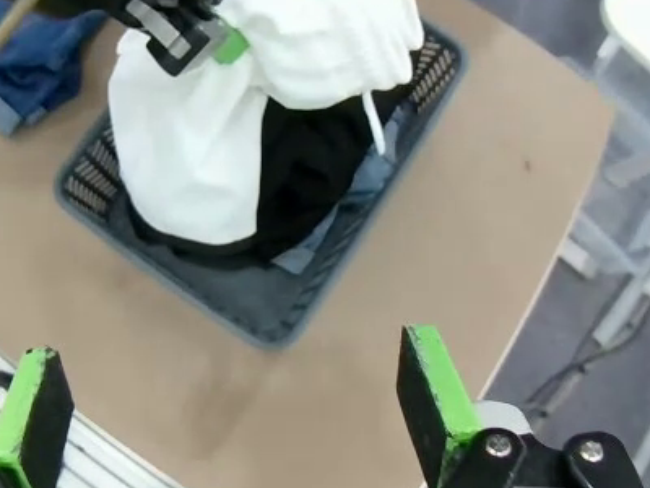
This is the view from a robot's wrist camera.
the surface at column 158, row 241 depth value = 0.511 m
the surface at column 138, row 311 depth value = 0.531 m
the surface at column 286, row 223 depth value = 0.455 m
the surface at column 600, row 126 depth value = 0.624 m
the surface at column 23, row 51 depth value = 0.502 m
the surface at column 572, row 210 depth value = 0.602 m
